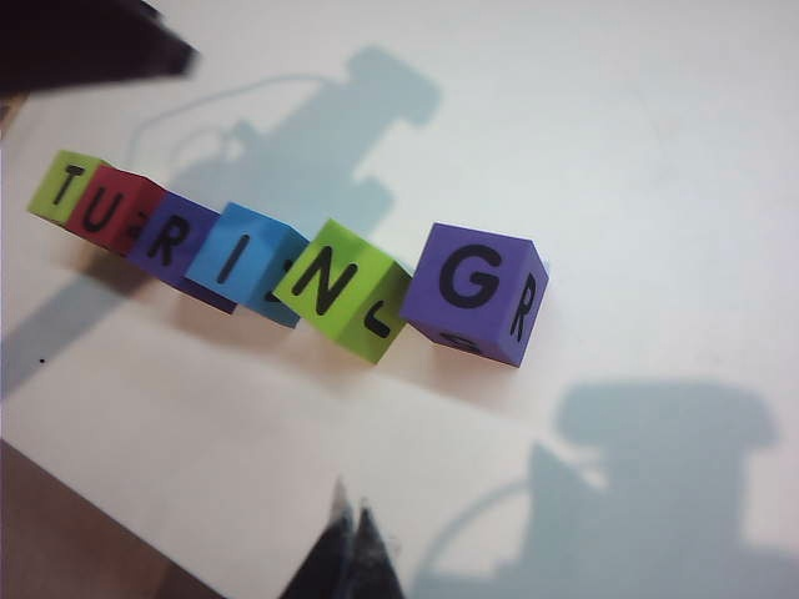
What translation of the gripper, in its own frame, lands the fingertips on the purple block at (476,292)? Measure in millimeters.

Shift 37 millimetres to the right, 50 millimetres down and 158 millimetres forward.

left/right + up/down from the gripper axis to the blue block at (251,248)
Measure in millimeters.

The in-plane displacement from the gripper axis to the blue block at (251,248) amounts to 82 millimetres to the left and 60 millimetres down.

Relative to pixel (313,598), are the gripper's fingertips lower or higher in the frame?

The gripper's fingertips are higher in the frame.

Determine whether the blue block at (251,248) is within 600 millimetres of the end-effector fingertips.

yes

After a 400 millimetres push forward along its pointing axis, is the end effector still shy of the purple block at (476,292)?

no

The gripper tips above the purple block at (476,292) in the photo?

No.

